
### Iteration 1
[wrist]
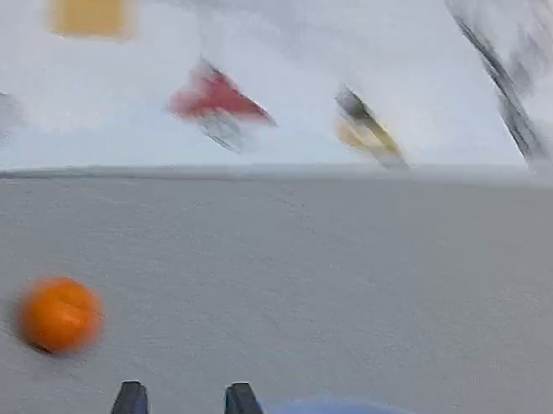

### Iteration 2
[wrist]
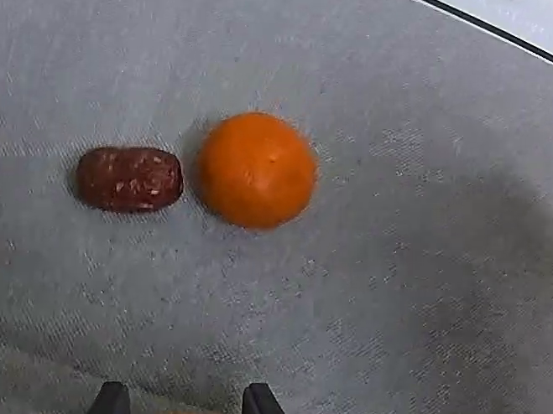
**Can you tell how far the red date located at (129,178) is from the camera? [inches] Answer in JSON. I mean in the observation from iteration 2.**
{"answer_in": 7.6}

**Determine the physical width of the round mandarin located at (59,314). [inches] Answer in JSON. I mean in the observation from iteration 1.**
{"answer_in": 1.8}

